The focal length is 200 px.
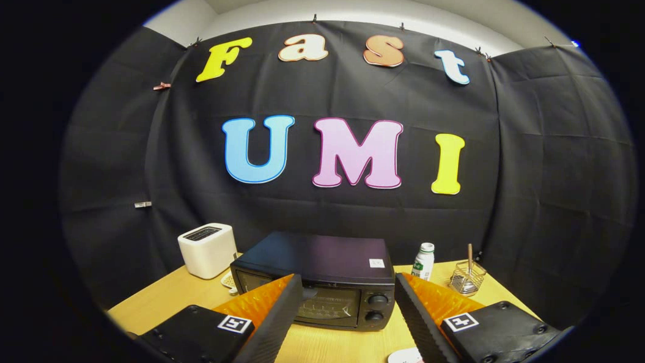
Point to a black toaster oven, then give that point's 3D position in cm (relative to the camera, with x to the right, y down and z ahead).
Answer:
[321,282], at (-0.8, 19.9, 30.5)

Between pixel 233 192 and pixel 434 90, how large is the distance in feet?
3.511

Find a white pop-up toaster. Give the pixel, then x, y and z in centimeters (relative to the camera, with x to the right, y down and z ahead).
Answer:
[206,249], at (-36.9, 22.9, 51.1)

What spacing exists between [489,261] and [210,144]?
5.202 ft

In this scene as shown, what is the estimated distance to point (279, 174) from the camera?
80.2cm

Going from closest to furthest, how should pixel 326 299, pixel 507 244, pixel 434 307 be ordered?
pixel 434 307 → pixel 326 299 → pixel 507 244

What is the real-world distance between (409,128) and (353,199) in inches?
16.83

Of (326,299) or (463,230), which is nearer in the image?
(326,299)

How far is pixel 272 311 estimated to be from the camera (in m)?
0.084

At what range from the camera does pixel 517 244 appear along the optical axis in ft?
2.045

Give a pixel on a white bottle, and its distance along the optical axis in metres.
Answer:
[423, 261], 0.433 metres

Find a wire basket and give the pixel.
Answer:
(467, 277)

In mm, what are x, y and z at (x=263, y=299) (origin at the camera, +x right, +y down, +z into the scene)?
(-39, 80, 98)

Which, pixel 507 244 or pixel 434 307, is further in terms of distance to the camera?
pixel 507 244

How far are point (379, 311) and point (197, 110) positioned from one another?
1147mm

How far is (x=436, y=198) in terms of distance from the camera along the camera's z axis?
77.6 cm

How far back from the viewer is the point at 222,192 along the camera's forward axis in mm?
813

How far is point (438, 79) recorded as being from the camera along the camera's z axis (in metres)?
0.758

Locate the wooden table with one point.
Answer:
[327,362]

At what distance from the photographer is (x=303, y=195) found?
0.800 meters

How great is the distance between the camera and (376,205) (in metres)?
0.788

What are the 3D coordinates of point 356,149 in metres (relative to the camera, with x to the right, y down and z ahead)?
(0.132, -0.149, 0.787)
